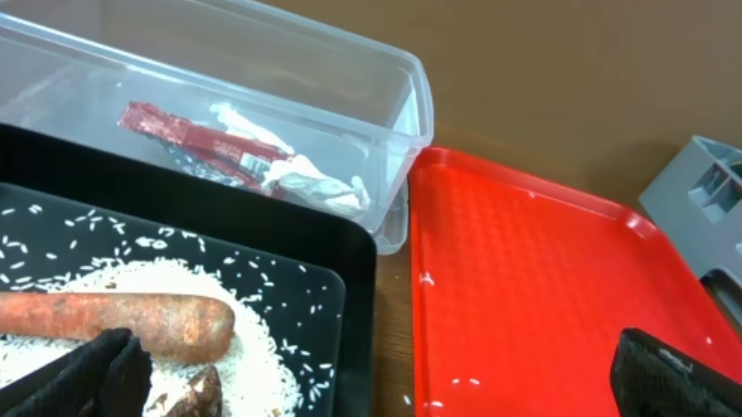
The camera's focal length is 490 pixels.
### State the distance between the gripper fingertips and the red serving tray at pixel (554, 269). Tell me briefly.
It measures 37.5cm.

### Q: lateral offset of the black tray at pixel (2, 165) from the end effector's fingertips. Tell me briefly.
Around 24.3cm left.

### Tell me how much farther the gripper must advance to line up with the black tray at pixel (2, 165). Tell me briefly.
21.1cm forward.

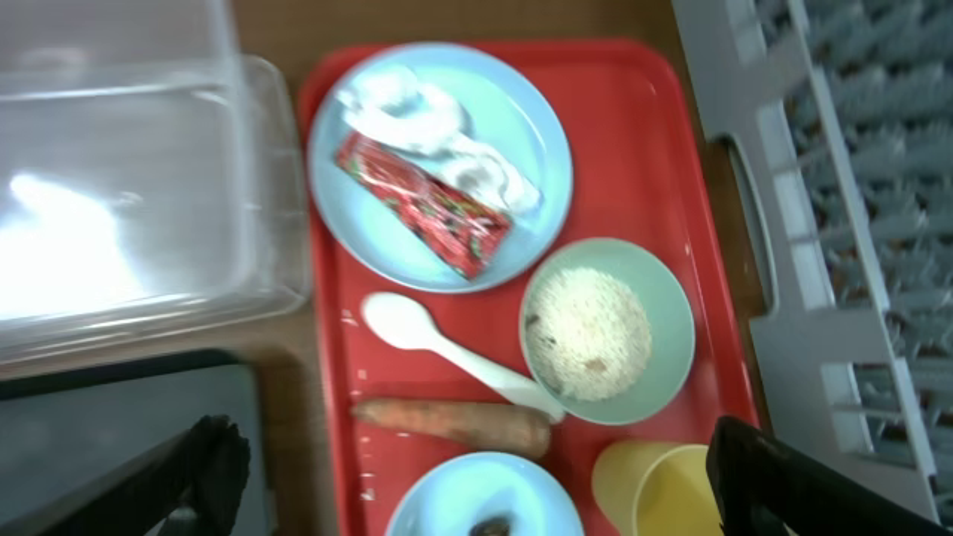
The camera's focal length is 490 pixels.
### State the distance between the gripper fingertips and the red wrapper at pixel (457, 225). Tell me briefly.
It measures 24.4cm.

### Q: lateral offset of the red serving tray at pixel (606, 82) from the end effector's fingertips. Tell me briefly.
Around 10.6cm right.

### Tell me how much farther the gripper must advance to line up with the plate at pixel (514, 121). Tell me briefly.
30.8cm forward.

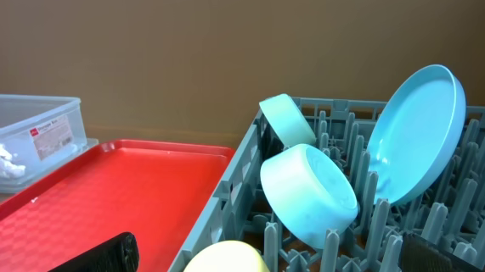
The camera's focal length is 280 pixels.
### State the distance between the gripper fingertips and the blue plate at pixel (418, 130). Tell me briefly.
It measures 33.2cm.

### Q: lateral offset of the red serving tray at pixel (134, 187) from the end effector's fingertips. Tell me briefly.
Around 22.0cm left.

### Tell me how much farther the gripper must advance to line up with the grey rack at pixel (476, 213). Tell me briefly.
22.3cm forward.

